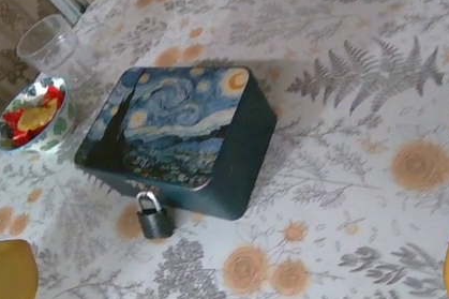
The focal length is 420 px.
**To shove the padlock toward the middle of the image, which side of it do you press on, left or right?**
left

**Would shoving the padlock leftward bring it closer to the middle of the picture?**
no

